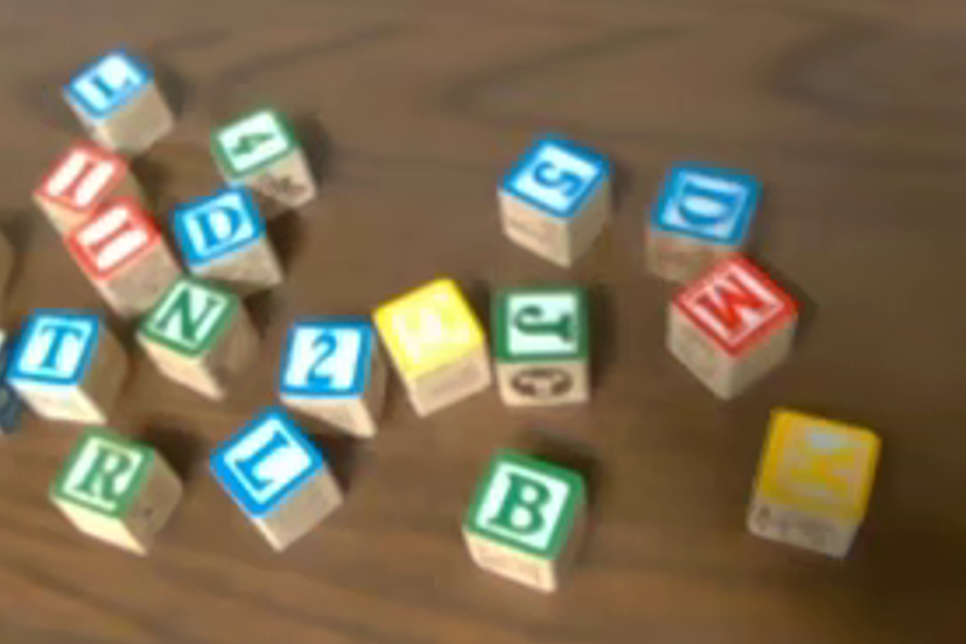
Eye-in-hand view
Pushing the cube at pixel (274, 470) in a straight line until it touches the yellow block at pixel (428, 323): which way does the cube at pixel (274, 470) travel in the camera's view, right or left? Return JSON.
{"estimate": "right"}
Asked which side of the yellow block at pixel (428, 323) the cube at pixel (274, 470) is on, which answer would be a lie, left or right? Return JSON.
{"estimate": "right"}
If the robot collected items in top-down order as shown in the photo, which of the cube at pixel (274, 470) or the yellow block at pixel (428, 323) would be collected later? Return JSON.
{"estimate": "the cube"}
